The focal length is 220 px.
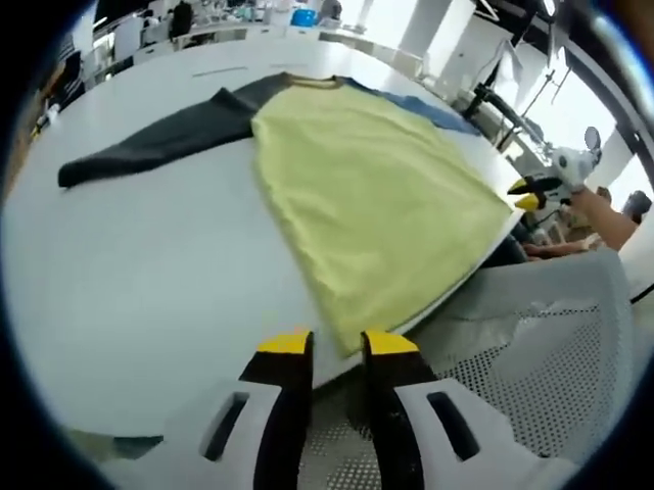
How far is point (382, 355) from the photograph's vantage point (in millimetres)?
85

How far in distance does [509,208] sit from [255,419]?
43.3cm

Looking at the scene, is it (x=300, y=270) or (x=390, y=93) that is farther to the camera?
(x=390, y=93)

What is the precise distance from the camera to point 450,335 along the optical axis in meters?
0.16

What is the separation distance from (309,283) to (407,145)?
24.5cm

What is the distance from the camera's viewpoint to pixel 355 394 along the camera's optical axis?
122 mm

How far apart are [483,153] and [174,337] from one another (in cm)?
61.9

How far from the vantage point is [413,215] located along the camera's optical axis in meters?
0.21

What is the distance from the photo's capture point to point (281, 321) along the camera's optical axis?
0.433 feet

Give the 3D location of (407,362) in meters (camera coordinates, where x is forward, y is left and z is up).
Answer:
(0.078, -0.030, -0.052)

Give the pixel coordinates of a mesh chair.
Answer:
(552, 337)

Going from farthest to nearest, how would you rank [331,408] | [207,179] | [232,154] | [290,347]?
1. [232,154]
2. [207,179]
3. [331,408]
4. [290,347]

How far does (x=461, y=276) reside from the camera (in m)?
0.19

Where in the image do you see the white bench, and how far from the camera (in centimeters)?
(153,276), 11.7 centimeters

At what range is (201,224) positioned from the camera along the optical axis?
0.489ft

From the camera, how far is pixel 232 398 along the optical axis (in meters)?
0.05

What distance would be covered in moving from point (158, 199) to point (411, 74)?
3.60m

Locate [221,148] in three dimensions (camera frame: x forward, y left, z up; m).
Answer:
(0.195, 0.123, 0.099)

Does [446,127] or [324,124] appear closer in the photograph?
[324,124]
